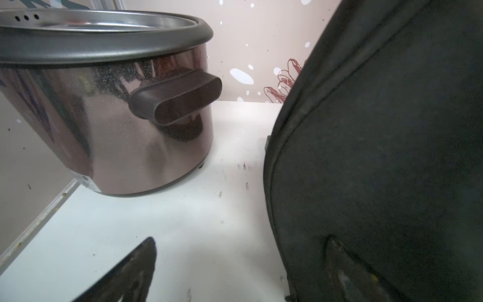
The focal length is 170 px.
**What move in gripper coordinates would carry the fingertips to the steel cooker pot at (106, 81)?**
0.096 m left / 0.073 m up / 0.066 m forward

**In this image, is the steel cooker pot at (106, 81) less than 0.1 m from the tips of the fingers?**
no

